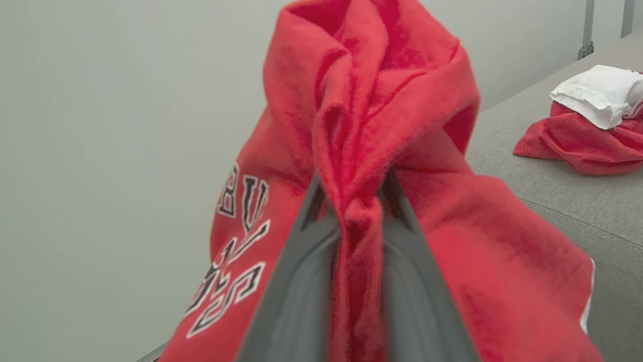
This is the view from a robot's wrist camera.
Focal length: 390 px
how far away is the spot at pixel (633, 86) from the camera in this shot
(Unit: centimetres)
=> 38.4 centimetres.
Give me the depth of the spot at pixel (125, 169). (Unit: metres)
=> Approximately 0.624 metres.
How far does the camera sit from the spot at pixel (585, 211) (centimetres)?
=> 40.6 centimetres, roughly.
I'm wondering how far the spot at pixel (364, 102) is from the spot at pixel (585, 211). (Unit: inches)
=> That's roughly 16.8 inches.
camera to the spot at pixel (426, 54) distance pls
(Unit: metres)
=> That's 0.104 metres.
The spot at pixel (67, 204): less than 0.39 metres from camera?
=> no
